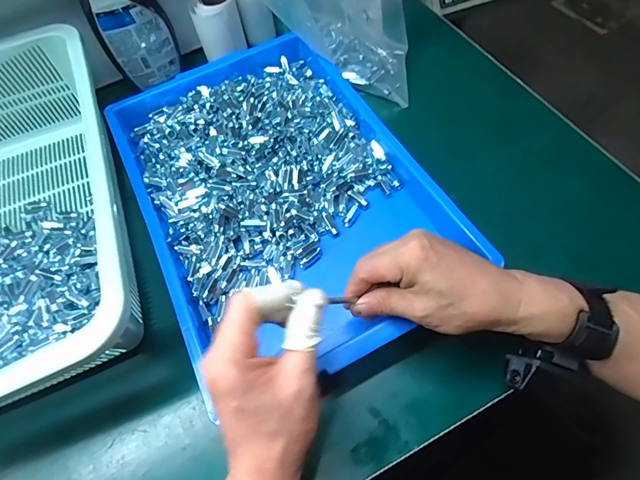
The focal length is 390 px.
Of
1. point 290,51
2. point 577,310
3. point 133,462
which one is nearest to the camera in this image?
point 577,310

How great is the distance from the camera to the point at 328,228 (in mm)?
427

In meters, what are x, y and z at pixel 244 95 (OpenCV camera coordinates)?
(-0.094, -0.181, 0.487)

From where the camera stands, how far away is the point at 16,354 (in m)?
0.37

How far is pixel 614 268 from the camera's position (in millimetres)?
485

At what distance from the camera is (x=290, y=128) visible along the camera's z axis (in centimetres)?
45.7

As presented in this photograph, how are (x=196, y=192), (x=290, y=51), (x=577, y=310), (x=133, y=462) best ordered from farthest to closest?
(x=290, y=51) > (x=196, y=192) > (x=133, y=462) > (x=577, y=310)

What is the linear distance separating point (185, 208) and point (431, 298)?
270 mm

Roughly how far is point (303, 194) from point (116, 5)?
0.33m

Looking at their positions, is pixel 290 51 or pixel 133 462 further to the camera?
pixel 290 51

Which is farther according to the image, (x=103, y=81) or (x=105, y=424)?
(x=103, y=81)

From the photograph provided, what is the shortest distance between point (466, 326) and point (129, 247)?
0.35 meters

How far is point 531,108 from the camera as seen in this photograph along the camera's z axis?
50.2cm

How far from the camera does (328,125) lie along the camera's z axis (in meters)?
0.49

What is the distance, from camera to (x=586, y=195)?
1.534ft

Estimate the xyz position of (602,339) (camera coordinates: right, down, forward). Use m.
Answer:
(0.216, 0.076, 0.298)

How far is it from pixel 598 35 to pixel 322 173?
1859mm

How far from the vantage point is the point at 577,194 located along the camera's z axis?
0.47 meters

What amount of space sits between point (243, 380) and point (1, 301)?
0.31m

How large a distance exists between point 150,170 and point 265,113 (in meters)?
0.15

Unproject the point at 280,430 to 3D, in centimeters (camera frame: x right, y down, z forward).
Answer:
(-2.5, 11.7, 23.8)

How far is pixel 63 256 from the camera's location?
415 mm
